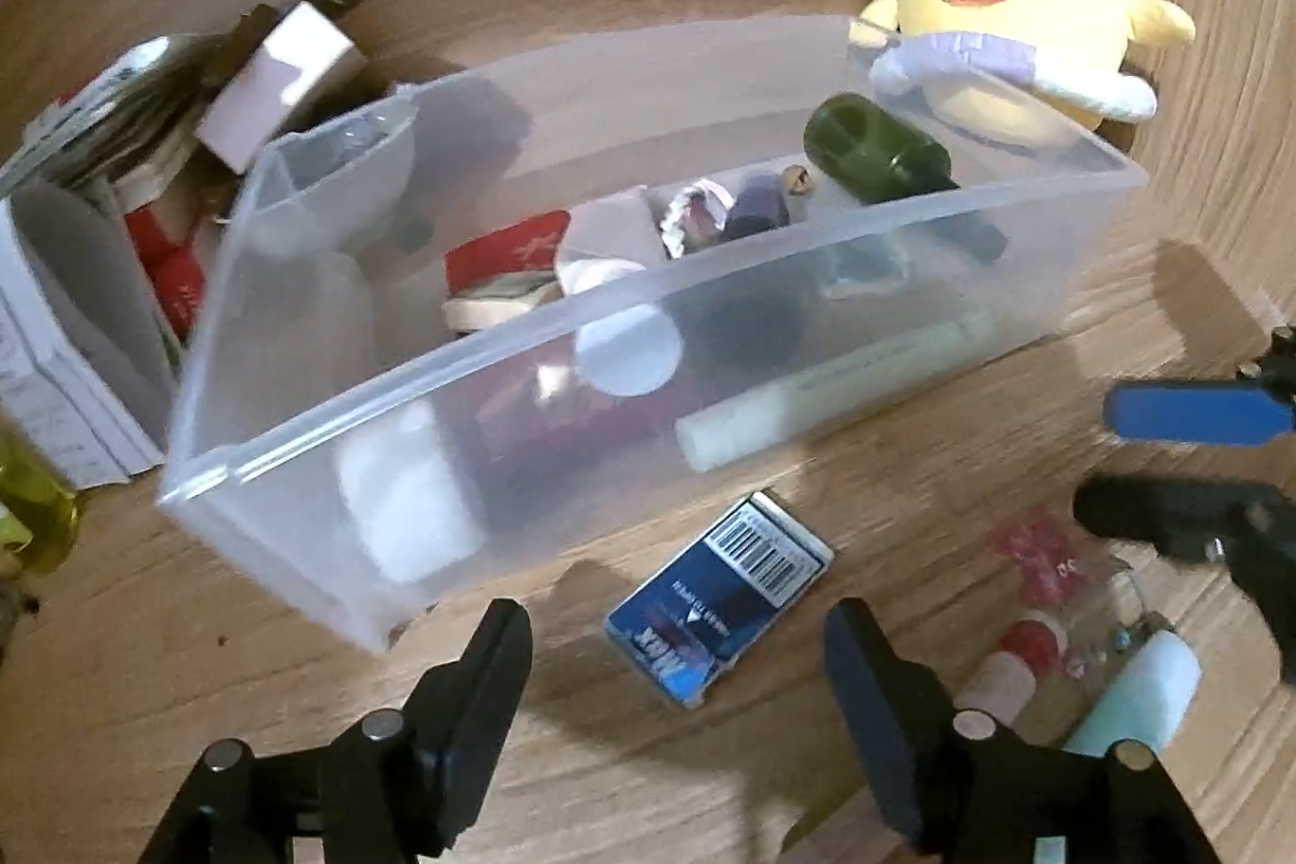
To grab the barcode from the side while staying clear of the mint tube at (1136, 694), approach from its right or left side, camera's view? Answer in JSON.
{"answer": "left"}
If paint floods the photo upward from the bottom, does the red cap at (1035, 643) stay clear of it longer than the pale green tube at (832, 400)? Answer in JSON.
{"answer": "no"}
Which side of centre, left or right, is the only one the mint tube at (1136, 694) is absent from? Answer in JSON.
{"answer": "left"}
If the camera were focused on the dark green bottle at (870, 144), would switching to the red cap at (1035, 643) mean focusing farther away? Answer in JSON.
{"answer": "no"}
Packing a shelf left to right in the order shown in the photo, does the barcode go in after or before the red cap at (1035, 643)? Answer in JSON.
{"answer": "before"}
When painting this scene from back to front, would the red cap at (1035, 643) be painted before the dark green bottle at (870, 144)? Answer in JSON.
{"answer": "no"}
